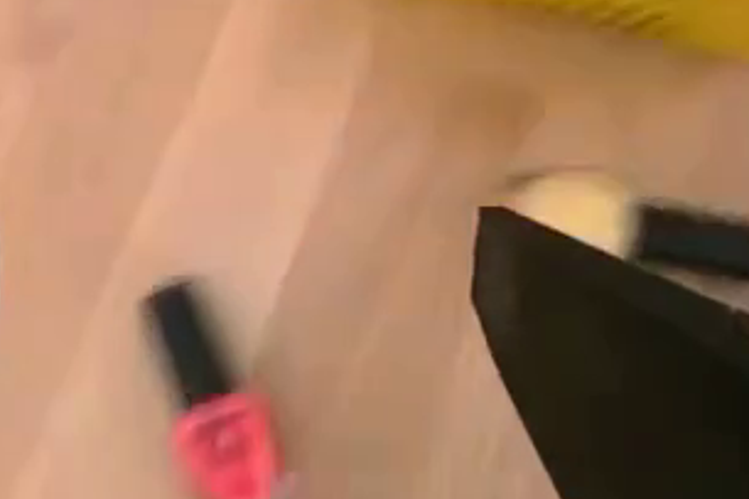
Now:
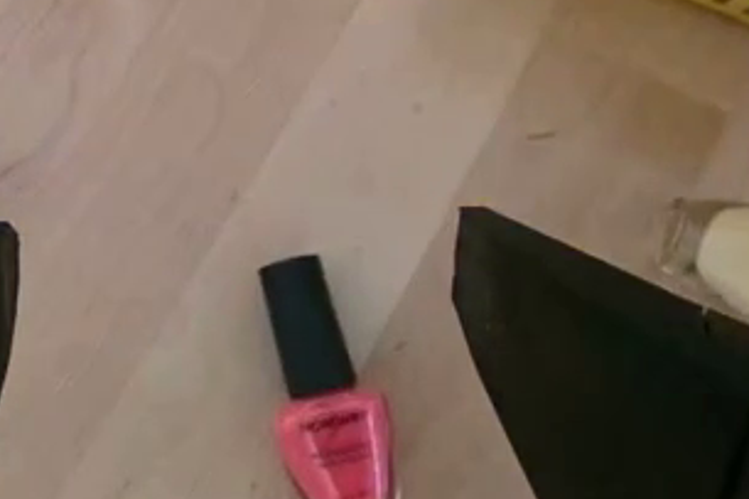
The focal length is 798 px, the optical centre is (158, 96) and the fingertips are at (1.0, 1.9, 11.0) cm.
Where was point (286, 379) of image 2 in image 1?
[180, 393]
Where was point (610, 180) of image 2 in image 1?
[441, 168]
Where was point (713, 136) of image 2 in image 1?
[527, 116]
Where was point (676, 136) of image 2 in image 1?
[495, 121]
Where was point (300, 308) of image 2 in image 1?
[180, 328]
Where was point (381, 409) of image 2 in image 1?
[264, 408]
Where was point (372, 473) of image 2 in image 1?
[259, 465]
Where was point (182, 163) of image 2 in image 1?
[71, 216]
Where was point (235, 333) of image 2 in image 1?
[131, 364]
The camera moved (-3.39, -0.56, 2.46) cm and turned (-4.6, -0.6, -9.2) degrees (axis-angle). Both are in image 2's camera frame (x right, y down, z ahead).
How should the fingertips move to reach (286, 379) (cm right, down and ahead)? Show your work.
In image 1: (180, 393)
Lens distortion: small
With the camera's turn undone = (180, 393) rotated by (4.6, 0.6, 9.2) degrees = (146, 323)
Parallax in x = 146 - 286 = -140 px
Pixels from centre = 146 - 158 = -12 px
Depth = (focal length * move right - pixels from centre * move ahead) / parallax = (798 * (-3.39) - (-12) * 2.46) / (-140) = (-2705.22 - (-29.52)) / (-140) = -2675.7 / (-140) = 19.1 cm
Right of the camera = (x - centre x) * depth / focal length = (286 - 158) * 19.1 / 798 = 3.1 cm
Down from the camera = (y - centre y) * depth / focal length = (379 - 96) * 19.1 / 798 = 6.8 cm
From the fingertips = (right, down, depth) - fingertips = (3.1, 6.8, 19.1) - (1.0, 1.9, 11.0) = (2.1, 4.9, 8.1) cm
Between the fingers? no
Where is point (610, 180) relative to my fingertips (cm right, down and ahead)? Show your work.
In image 1: (441, 168)
Lens distortion: small
With the camera's turn undone = (441, 168) rotated by (4.6, 0.6, 9.2) degrees = (439, 149)
Parallax in x = 439 - 610 = -171 px
Pixels from centre = 439 - 158 = 281 px
Depth = (focal length * move right - pixels from centre * move ahead) / parallax = (798 * (-3.39) - 281 * 2.46) / (-171) = (-2705.22 - 691.26) / (-171) = -3396.48 / (-171) = 19.9 cm
Right of the camera = (x - centre x) * depth / focal length = (610 - 158) * 19.9 / 798 = 11.3 cm
Down from the camera = (y - centre y) * depth / focal length = (180 - 96) * 19.9 / 798 = 2.1 cm
From the fingertips = (right, down, depth) - fingertips = (11.3, 2.1, 19.9) - (1.0, 1.9, 11.0) = (10.3, 0.2, 8.9) cm
Between the fingers? no
